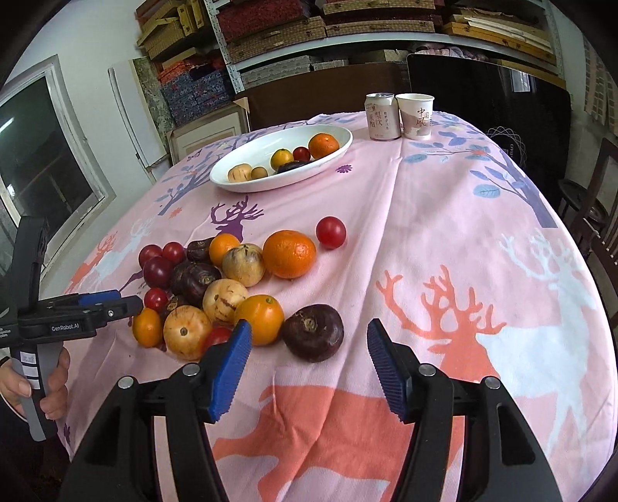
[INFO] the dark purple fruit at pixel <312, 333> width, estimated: 40 mm.
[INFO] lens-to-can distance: 345 mm.
